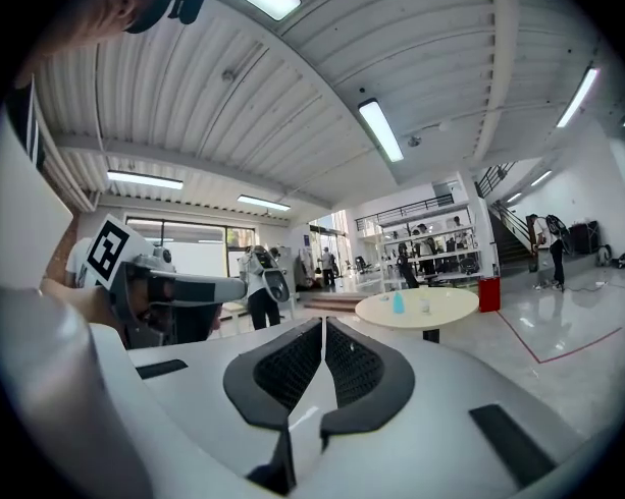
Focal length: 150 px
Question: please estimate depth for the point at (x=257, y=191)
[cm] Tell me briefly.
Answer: The point at (x=257, y=191) sits 315.7 cm from the camera.

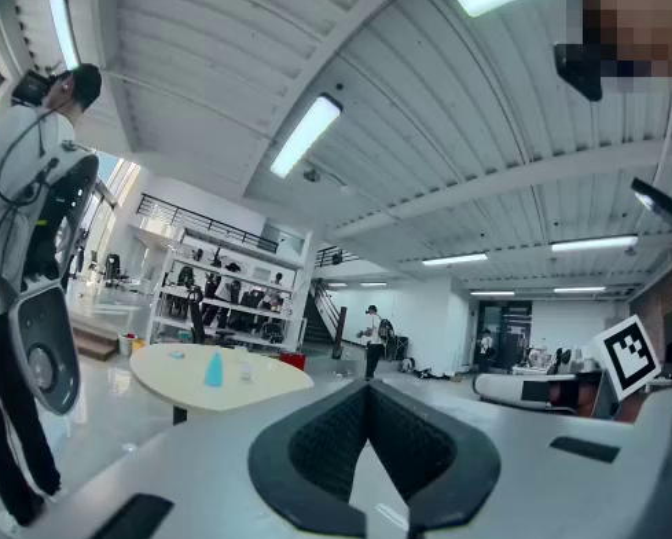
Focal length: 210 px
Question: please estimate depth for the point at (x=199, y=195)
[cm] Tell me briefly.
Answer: The point at (x=199, y=195) sits 715.9 cm from the camera.

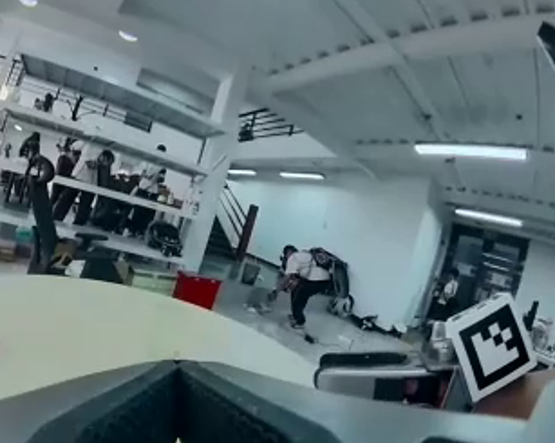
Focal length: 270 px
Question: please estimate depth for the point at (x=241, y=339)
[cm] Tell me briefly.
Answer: The point at (x=241, y=339) sits 71.8 cm from the camera.

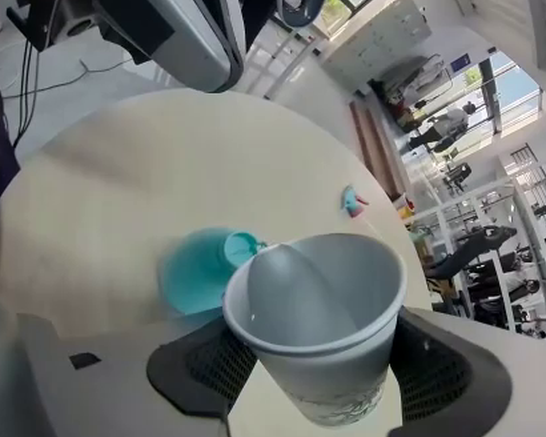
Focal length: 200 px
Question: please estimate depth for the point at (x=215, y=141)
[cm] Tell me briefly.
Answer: The point at (x=215, y=141) sits 30.5 cm from the camera.

